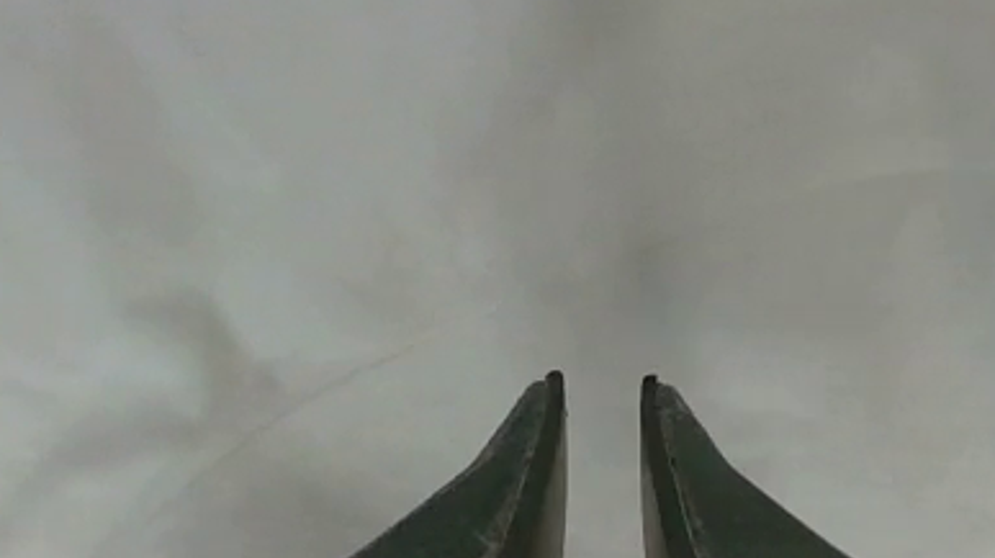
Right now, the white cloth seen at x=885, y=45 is 72 mm from the gripper tips.
